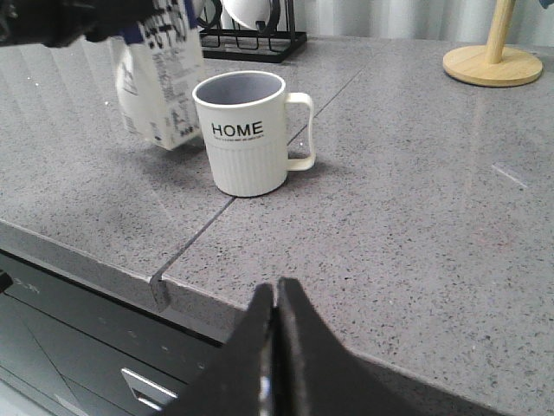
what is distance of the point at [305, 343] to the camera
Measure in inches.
3.2
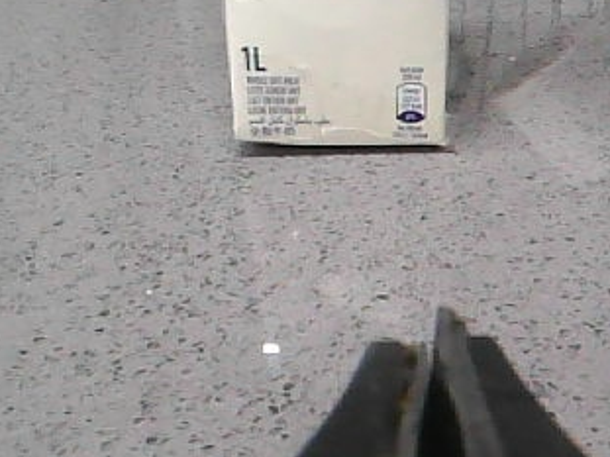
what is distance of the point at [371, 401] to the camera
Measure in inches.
4.0
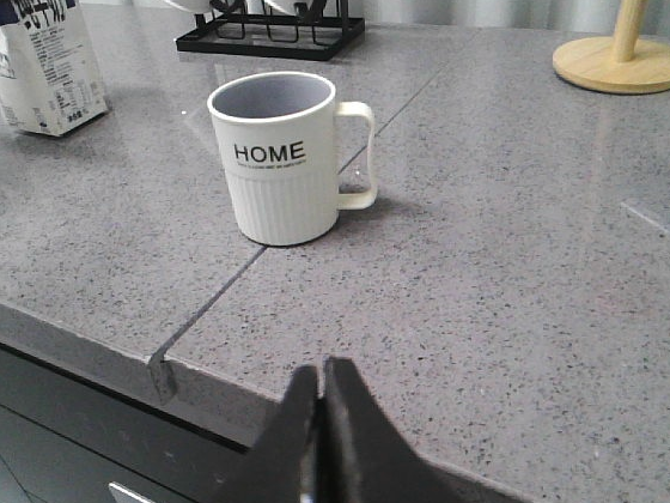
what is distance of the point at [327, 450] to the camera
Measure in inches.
3.8
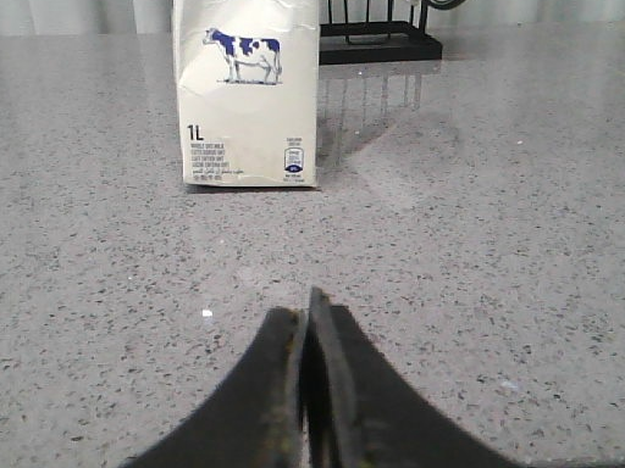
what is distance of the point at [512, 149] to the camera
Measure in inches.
15.2
